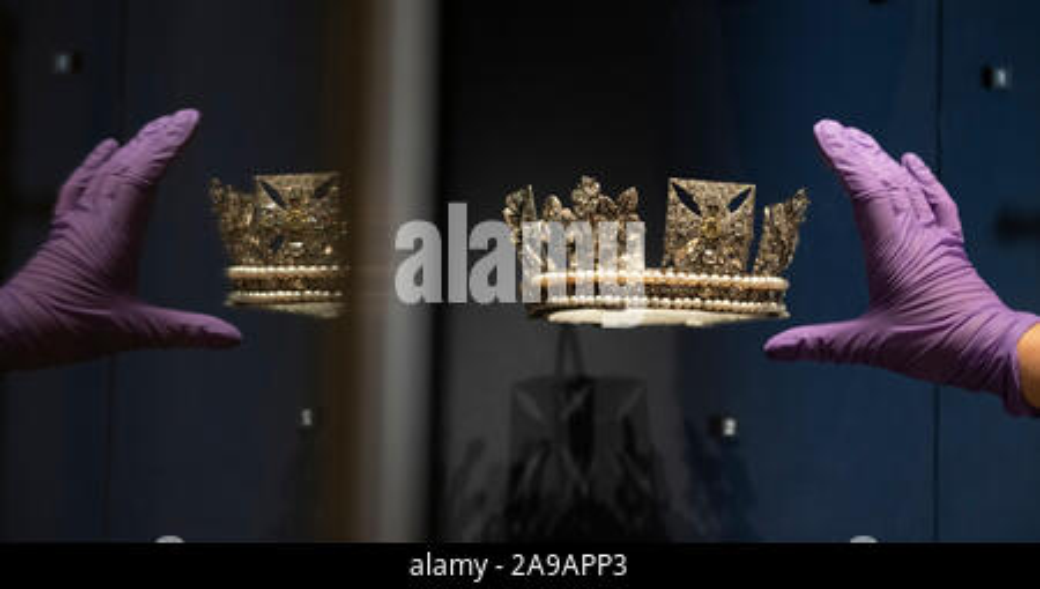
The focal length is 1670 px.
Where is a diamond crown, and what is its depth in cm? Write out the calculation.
Location: (685, 248)
Edges: (514, 243), (793, 252)
Size in the image = sqrt((793 - 514)^2 + (252 - 243)^2) = 279 px
Actual size ≈ 18.0 cm
Depth = focal length * actual size / size in the image = 1670 * 18.0 / 279 = 107.7 cm
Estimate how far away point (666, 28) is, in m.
1.083
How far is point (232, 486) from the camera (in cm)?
90.6
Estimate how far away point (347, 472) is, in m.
0.758
